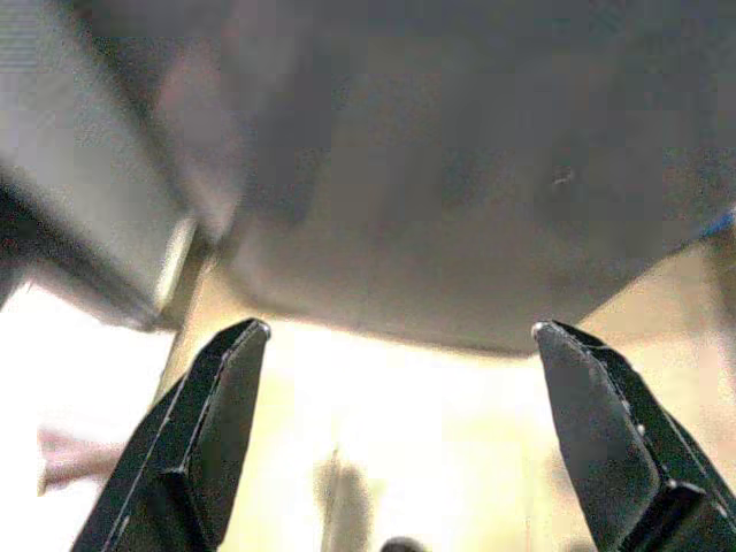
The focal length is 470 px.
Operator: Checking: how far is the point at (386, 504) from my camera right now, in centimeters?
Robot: The camera is 67.3 centimeters from the point at (386, 504).
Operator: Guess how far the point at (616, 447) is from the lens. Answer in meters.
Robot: Estimated at 0.078 meters.
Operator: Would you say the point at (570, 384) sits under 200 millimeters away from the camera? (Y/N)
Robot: Y
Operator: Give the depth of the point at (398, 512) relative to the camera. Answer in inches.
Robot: It's about 26.3 inches away.
